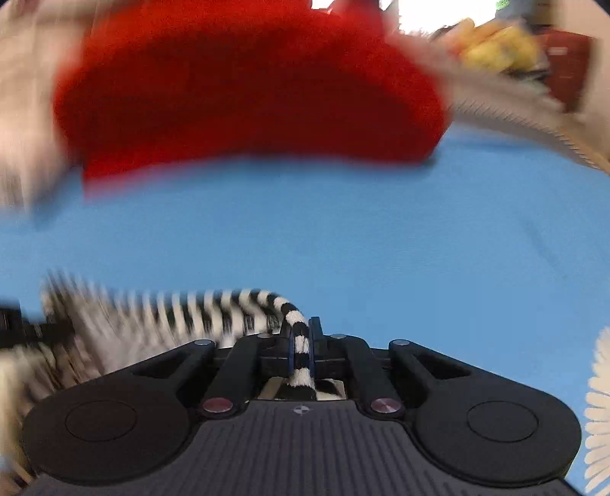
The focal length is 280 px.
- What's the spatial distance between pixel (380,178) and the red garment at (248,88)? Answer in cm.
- 20.8 centimeters.
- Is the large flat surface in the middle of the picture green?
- No, it's blue.
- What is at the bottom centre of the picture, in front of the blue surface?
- A black robot gripper
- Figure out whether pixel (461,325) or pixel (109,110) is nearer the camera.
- Pixel (461,325).
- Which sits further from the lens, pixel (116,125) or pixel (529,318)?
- Pixel (116,125).
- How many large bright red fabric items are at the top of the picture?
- One
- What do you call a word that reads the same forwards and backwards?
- A word that reads the same in both directions is called a palindrome.
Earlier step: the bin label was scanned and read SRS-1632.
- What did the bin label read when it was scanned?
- The bin label read SRS-1632.
